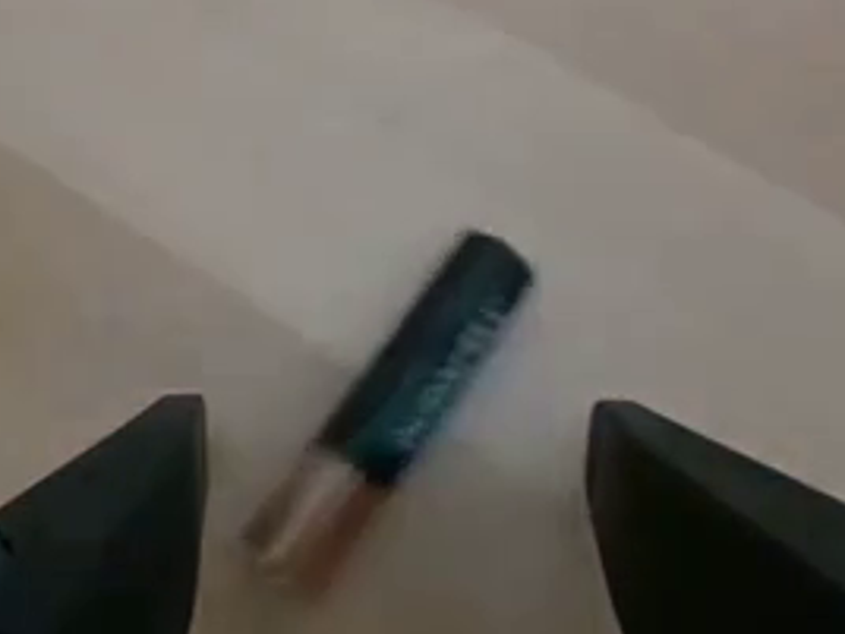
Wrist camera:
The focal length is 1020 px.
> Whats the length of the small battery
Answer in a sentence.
Along its longest axis, the small battery measures 4.1 cm.
